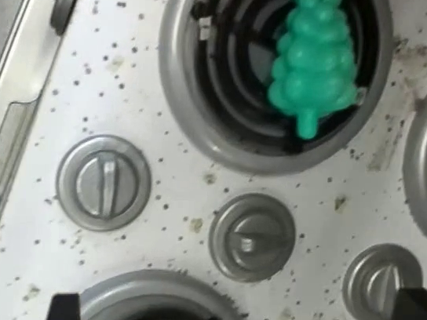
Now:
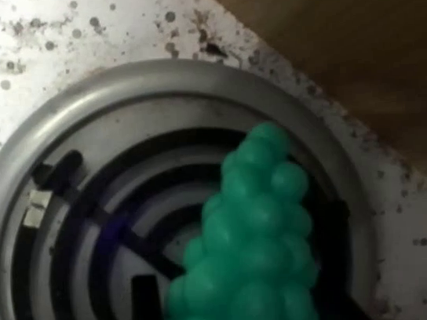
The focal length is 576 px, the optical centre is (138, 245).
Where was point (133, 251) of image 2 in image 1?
[256, 42]
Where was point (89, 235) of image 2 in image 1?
[230, 40]
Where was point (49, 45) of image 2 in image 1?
out of view
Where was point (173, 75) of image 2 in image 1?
out of view
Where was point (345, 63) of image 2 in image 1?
out of view
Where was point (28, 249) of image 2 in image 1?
[200, 56]
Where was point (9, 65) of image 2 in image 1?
out of view
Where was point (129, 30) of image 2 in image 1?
out of view
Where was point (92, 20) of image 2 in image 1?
out of view
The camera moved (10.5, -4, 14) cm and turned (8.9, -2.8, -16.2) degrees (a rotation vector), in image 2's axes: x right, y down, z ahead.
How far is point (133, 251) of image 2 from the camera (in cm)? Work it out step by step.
Match in image 1: (256, 42)
Lens distortion: small
Corrected for the turn = (256, 42) rotated by (-8.9, 2.8, 16.2) degrees = (319, 178)
Parallax in x = 319 − 133 = 186 px
Pixels from centre = 319 − 138 = 181 px
Depth = (focal length × move right − pixels from centre × move ahead) ÷ parallax = (576 × 10.5 − 181 × 14) ÷ 186 = (6048 − 2534) ÷ 186 = 3514 ÷ 186 = 18.9 cm
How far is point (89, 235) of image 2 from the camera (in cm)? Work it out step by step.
Match in image 1: (230, 40)
Lens distortion: small
Corrected for the turn = (230, 40) rotated by (-8.9, 2.8, 16.2) degrees = (295, 170)
Parallax in x = 295 − 89 = 206 px
Pixels from centre = 295 − 138 = 157 px
Depth = (focal length × move right − pixels from centre × move ahead) ÷ parallax = (576 × 10.5 − 157 × 14) ÷ 206 = (6048 − 2198) ÷ 206 = 3850 ÷ 206 = 18.7 cm
